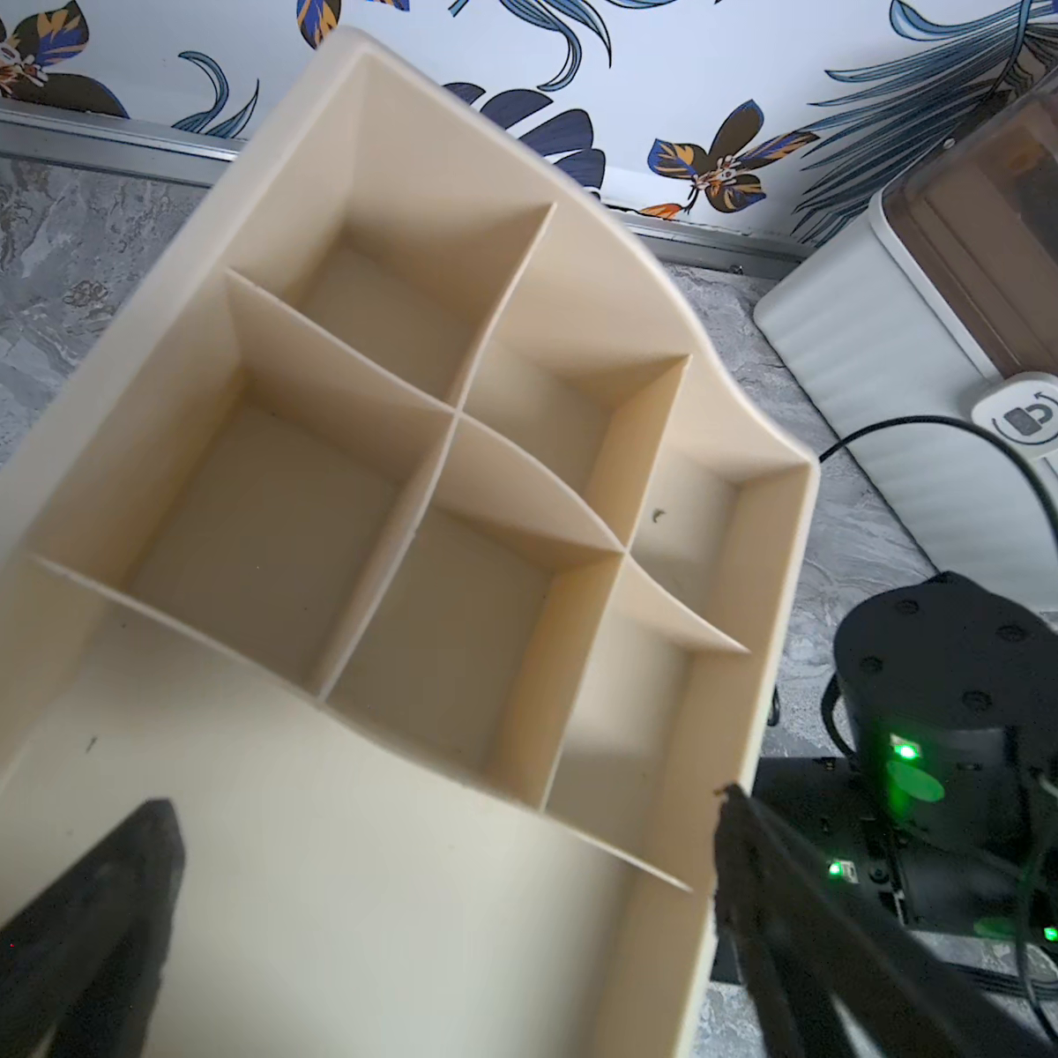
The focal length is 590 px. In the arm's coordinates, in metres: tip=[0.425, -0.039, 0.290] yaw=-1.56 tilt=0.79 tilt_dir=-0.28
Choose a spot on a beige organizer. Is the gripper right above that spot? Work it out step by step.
Beige organizer: pixel (352, 868)
Going straight down, the gripper lands at: (395, 786)
Gap right in the image ~ -0.009 m
Gap up in the image ~ -0.017 m
Image right, in the arm's axes = (cos(yaw), sin(yaw)) = (cos(-1.56), sin(-1.56)) = (0.011, -1.000)
Image up, in the arm's axes = (-sin(yaw), cos(yaw)) = (1.000, 0.011)
Move = gap right * image right + gap up * image up = -0.009 * (0.011, -1.000) + (-0.017) * (1.000, 0.011) = (-0.017, 0.009) m
Goal = tip + move = (0.425, -0.039) + (-0.017, 0.009) = (0.408, -0.030) m
Length of the move = sqrt((-0.017)**2 + 0.009**2) = 0.019 m
Lined up (within 0.02 m)? 0.019 < 0.02, so yes
